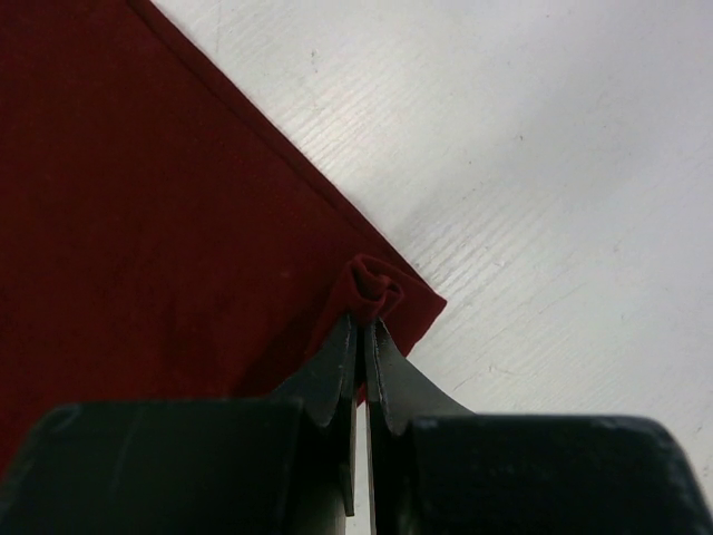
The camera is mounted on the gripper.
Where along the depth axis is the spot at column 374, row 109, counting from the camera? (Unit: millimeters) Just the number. 190
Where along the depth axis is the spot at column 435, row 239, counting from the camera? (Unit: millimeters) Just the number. 200
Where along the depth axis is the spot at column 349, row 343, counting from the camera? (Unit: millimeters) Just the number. 115
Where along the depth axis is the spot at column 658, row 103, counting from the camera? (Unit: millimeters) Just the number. 199
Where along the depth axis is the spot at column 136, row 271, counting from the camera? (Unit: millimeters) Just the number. 192
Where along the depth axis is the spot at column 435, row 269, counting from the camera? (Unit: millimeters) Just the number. 202
